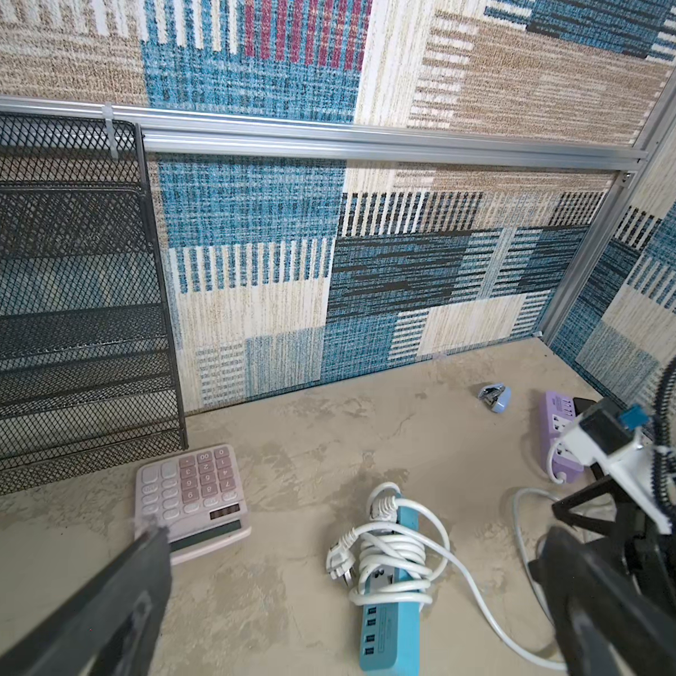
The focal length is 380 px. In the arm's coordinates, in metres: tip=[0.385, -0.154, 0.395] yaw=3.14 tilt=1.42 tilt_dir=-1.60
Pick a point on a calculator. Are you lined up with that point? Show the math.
Calculator: pixel (192, 498)
Going straight down, the gripper lands: below the image
Offset right in the image ≈ -0.149 m
Offset up in the image ≈ 0.213 m
Image right, in the arm's axes = (cos(yaw), sin(yaw)) = (cos(3.14), sin(3.14)) = (-1.000, 0.002)
Image up, in the arm's axes = (-sin(yaw), cos(yaw)) = (-0.002, -1.000)
Move = offset right · image right + offset up · image up = -0.149 · (-1.000, 0.002) + 0.213 · (-0.002, -1.000) = (0.149, -0.213) m
New position = tip + move = (0.385, -0.154) + (0.149, -0.213) = (0.534, -0.367) m
Distance to move = √(0.149² + (-0.213)²) = 0.260 m
Lined up (within 0.02 m)? 0.260 ≥ 0.02, so no
